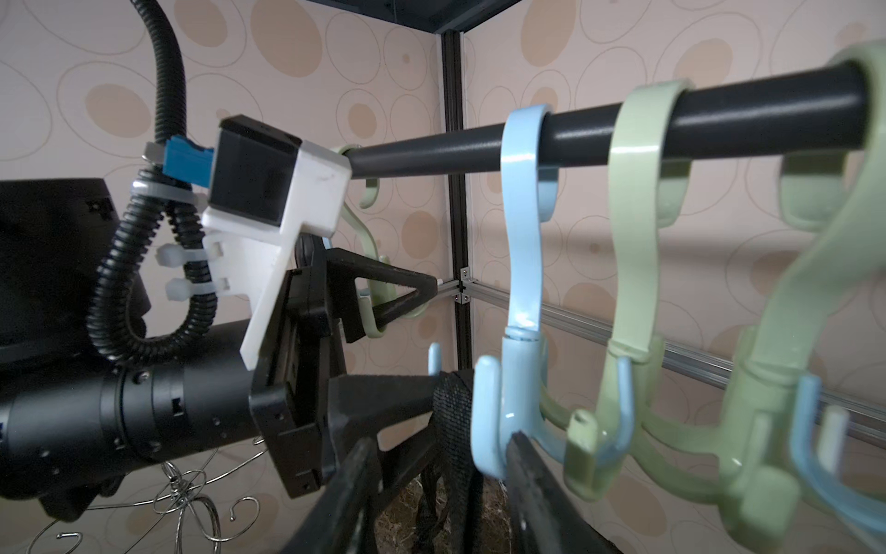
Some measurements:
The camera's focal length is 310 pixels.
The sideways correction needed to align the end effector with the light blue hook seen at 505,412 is 20 mm right.
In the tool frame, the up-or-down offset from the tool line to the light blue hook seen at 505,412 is 5 mm up.
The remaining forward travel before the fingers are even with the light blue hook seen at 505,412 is 9 mm.
